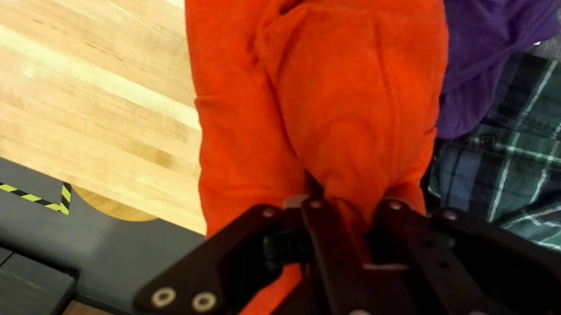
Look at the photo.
What is the distance between the camera and pixel (488, 182)? I need it in inches.
12
Say which is nearer to the lens: pixel (34, 269) or pixel (328, 258).
pixel (328, 258)
What's the depth of pixel (363, 24) in this frame? I need it in inches.
5
Which sits closer to the camera, pixel (150, 97) or pixel (381, 126), in this frame?
pixel (381, 126)
camera to pixel (300, 31) distance pls
I need it in inches.
5
